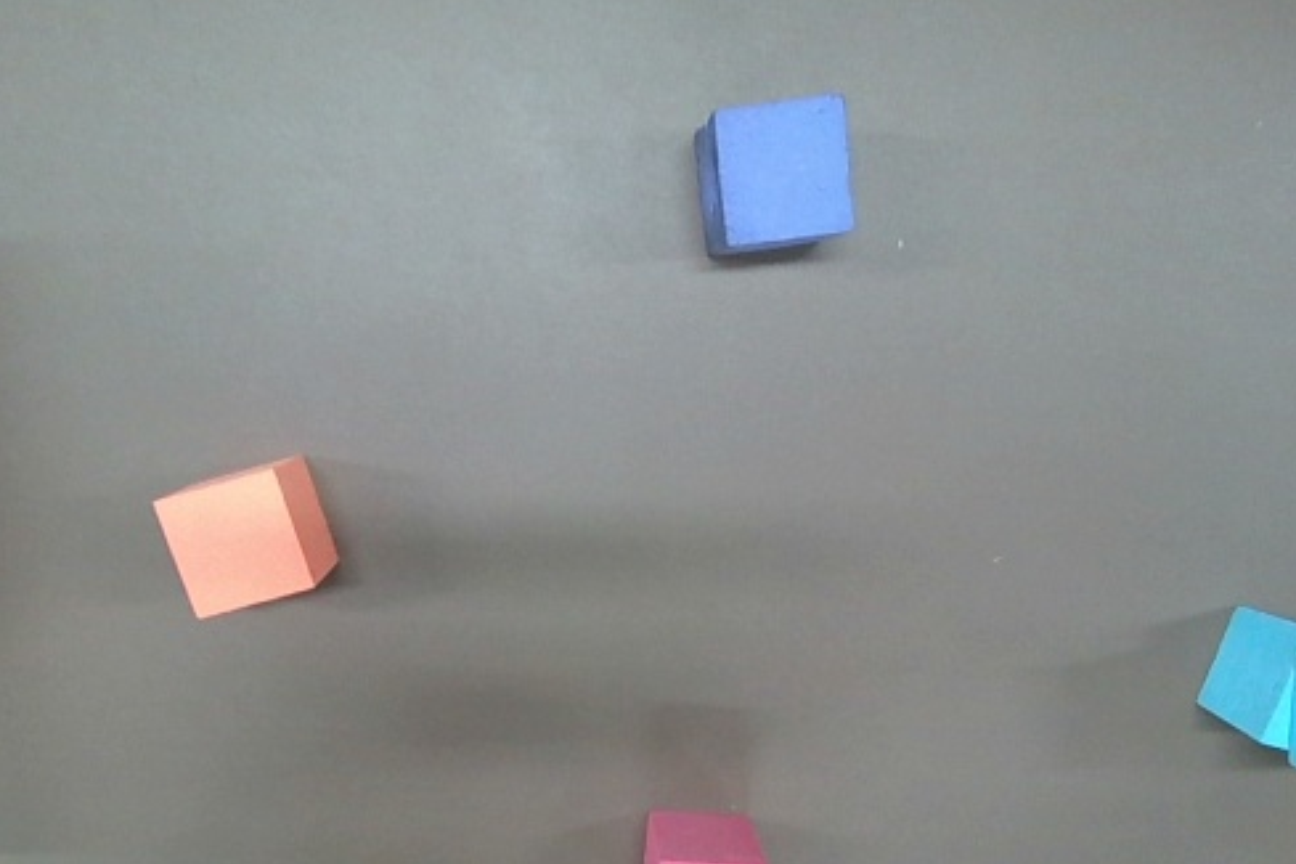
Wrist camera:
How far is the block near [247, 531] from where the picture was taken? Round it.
Looks like 19 inches.
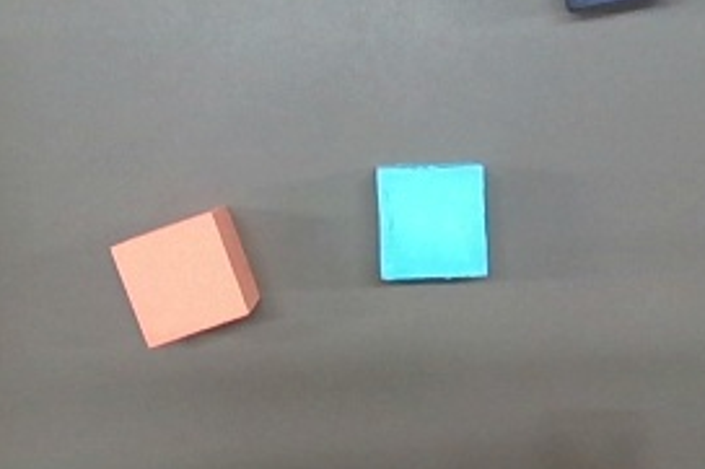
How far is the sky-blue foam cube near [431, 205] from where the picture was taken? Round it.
Looks like 21 inches.
